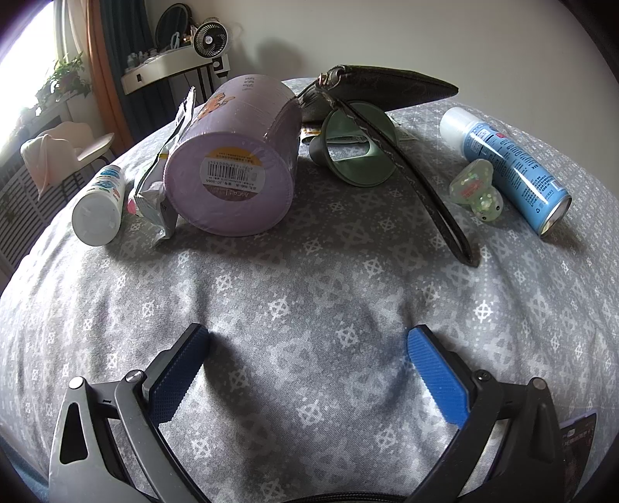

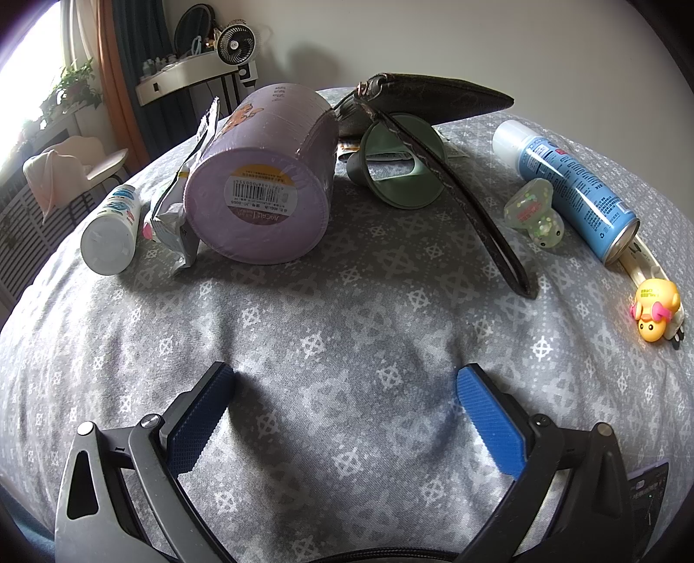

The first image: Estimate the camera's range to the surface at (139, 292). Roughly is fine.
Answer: The depth is 6 inches.
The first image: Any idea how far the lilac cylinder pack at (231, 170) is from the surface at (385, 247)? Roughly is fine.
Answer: My estimate is 4 inches.
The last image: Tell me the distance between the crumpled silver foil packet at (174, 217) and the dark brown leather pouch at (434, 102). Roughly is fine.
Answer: Looks like 8 inches.
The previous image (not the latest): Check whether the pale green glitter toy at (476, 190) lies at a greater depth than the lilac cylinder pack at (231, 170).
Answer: Yes
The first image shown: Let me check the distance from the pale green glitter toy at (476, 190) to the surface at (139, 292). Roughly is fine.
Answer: The distance is about 11 inches.
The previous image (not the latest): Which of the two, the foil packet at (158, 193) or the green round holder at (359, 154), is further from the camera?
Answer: The green round holder lies farther out.
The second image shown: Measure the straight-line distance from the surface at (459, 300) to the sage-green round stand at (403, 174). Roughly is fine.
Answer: Roughly 5 inches.
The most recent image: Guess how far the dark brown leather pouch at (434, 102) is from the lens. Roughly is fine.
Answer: About 6 inches.
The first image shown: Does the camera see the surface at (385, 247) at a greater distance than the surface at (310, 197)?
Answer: No
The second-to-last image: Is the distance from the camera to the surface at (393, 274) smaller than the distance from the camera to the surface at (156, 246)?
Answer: Yes
